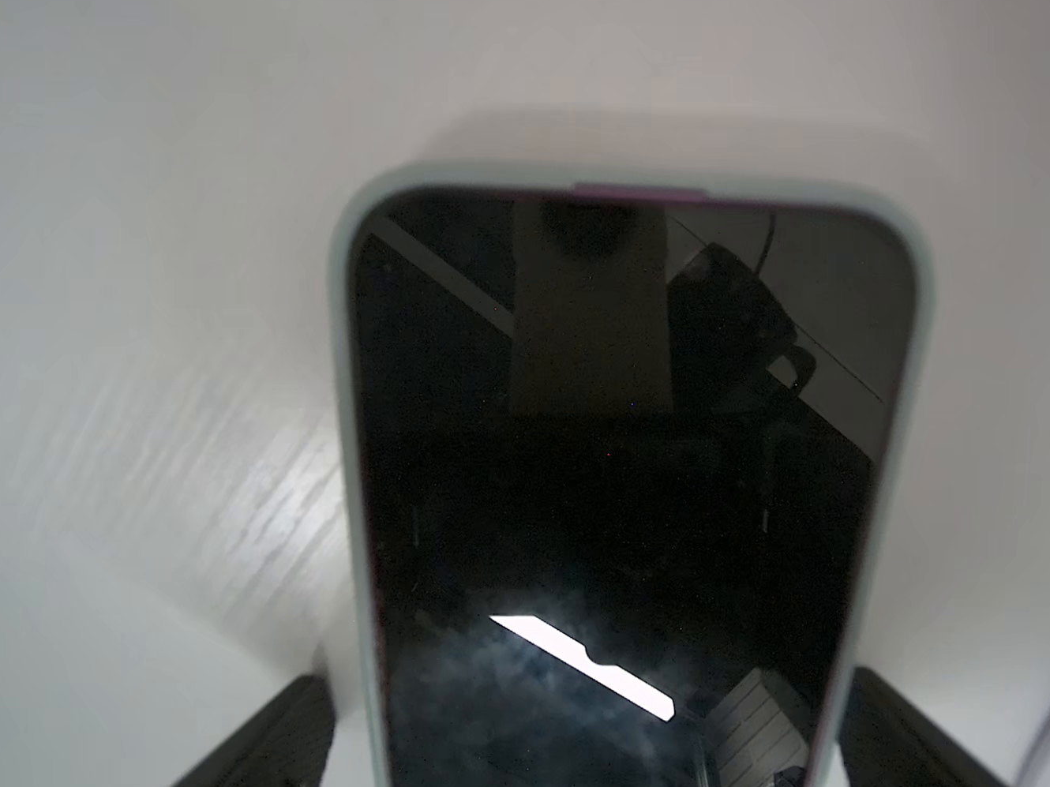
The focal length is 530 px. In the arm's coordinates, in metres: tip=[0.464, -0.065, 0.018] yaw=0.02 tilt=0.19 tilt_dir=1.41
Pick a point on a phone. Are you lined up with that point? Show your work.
Phone: pixel (609, 635)
Going straight down, the gripper lands at: (591, 685)
Error right in the image ≈ 0.003 m
Error up in the image ≈ 0.011 m
Image right, in the arm's axes = (cos(yaw), sin(yaw)) = (cos(0.02), sin(0.02)) = (1.000, 0.020)
Image up, in the arm's axes = (-sin(yaw), cos(yaw)) = (-0.020, 1.000)
Move = error right * image right + error up * image up = 0.003 * (1.000, 0.020) + 0.011 * (-0.020, 1.000) = (0.003, 0.011) m
Goal = tip + move = (0.464, -0.065) + (0.003, 0.011) = (0.467, -0.054) m
Length of the move = sqrt(0.003^2 + 0.011^2) = 0.011 m
Lined up (within 0.02 m)? 0.011 < 0.02, so yes
